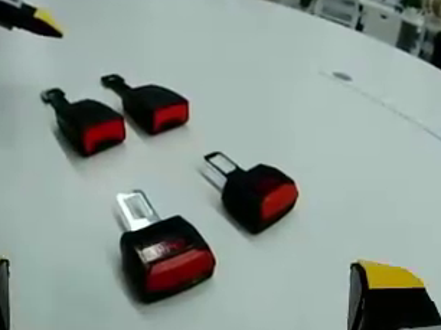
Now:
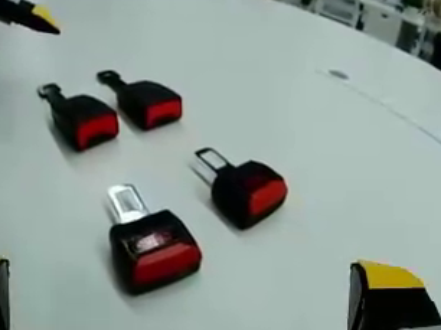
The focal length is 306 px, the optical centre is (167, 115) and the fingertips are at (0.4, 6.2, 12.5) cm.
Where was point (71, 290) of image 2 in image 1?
[78, 295]
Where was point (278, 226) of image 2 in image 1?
[288, 230]
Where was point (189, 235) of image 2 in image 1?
[202, 241]
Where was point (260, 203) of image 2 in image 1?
[271, 207]
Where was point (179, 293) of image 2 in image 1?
[192, 300]
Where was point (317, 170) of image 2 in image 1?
[322, 170]
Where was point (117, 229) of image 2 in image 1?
[128, 237]
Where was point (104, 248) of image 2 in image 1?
[115, 256]
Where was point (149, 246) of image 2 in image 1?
[161, 253]
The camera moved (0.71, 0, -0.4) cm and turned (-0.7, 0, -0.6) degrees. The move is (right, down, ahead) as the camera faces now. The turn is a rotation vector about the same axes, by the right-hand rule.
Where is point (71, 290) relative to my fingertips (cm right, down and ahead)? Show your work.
In image 1: (78, 295)
Lens distortion: too large to triangulate
Estimated depth ≈ 16.9 cm
Right of the camera ≈ -6.3 cm
Down from the camera ≈ 11.4 cm
From the fingertips = (right, down, depth) − fingertips = (-6.3, 11.4, 16.9) − (0.4, 6.2, 12.5) = (-6.7, 5.2, 4.4) cm
Between the fingers? no
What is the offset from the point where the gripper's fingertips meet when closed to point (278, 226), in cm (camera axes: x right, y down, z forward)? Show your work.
In image 1: (288, 230)
Lens distortion: too large to triangulate
Estimated depth ≈ 22.6 cm
Right of the camera ≈ 9.1 cm
Down from the camera ≈ 9.0 cm
From the fingertips = (right, down, depth) − fingertips = (9.1, 9.0, 22.6) − (0.4, 6.2, 12.5) = (8.7, 2.8, 10.1) cm
Between the fingers? no
